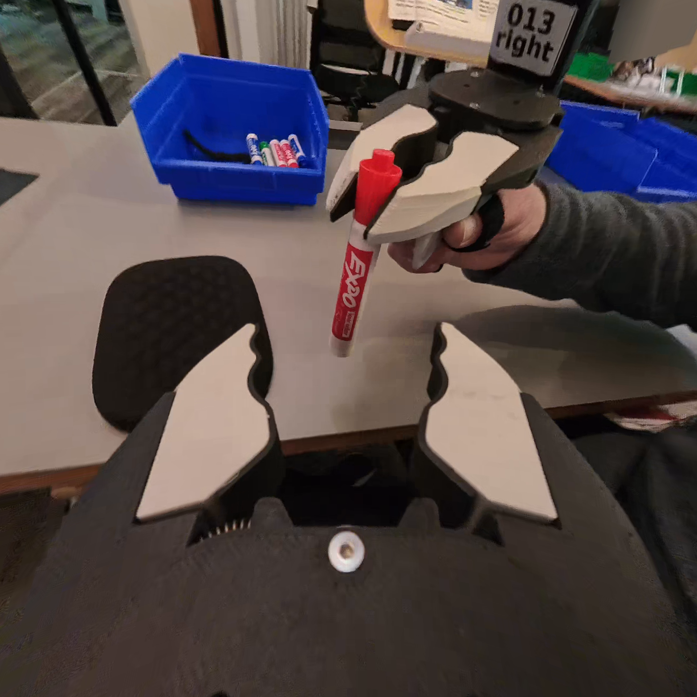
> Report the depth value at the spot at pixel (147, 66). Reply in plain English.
297.9cm.
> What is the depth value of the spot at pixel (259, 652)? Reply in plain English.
Around 3.9cm.
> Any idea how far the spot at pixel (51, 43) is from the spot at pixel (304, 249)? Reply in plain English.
Around 561.8cm, point to point.
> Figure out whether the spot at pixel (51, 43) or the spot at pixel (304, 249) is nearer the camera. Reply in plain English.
Should be the spot at pixel (304, 249).
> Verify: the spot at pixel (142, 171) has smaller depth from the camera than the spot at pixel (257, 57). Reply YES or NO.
YES.
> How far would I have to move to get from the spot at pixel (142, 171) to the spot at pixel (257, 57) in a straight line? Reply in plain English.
roughly 385.9cm
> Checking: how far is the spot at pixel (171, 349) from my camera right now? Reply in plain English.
Around 22.7cm.
